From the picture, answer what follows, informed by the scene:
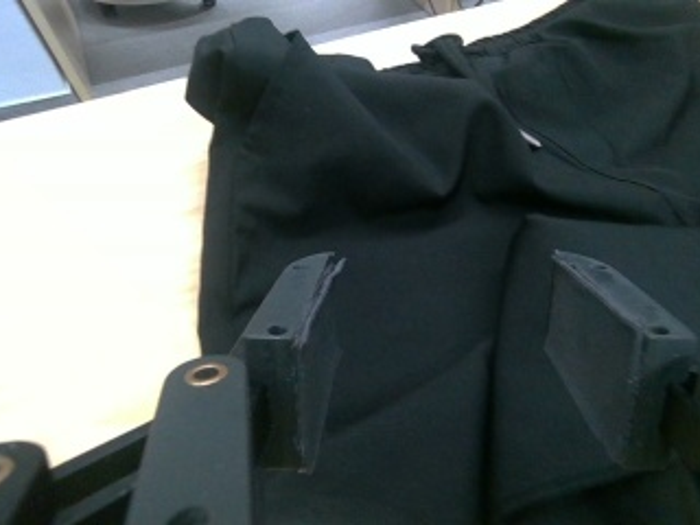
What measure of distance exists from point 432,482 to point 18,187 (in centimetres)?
27.7

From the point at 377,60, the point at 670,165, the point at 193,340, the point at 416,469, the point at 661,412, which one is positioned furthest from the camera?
the point at 377,60

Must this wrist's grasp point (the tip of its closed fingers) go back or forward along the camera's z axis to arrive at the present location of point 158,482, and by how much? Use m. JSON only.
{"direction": "back", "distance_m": 0.060}

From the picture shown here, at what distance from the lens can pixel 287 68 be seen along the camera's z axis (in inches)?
8.50

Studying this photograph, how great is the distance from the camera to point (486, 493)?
6.61 inches

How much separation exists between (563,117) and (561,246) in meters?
0.144

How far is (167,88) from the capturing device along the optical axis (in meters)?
0.347

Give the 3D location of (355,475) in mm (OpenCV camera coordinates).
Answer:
(2, 80, 178)

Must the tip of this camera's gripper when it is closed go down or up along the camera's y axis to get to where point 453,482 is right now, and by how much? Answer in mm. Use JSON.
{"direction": "down", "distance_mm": 74}

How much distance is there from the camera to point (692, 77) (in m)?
0.300

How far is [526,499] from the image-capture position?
0.148 m

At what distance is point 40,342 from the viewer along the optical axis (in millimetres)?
223

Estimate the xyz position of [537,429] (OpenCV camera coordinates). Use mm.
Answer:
(66, 59, 160)

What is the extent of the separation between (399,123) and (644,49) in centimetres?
20.2

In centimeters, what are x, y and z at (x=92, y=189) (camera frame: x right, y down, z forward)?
(-14.6, -4.2, 28.4)

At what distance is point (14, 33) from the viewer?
1.156 metres

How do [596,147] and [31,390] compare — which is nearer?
[31,390]

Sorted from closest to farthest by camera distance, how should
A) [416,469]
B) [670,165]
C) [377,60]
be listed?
[416,469], [670,165], [377,60]

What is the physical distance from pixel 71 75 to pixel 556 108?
1.342 m

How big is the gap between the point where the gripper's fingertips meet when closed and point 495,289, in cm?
12.2

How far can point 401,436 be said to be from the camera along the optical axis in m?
0.185

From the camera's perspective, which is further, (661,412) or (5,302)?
(5,302)

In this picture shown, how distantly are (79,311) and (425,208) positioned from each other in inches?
6.81

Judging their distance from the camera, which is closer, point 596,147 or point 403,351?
point 403,351

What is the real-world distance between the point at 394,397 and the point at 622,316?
13.4cm

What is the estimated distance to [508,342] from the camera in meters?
0.187

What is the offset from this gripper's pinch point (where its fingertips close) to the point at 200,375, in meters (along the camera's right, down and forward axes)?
(-0.042, 0.009, -0.042)
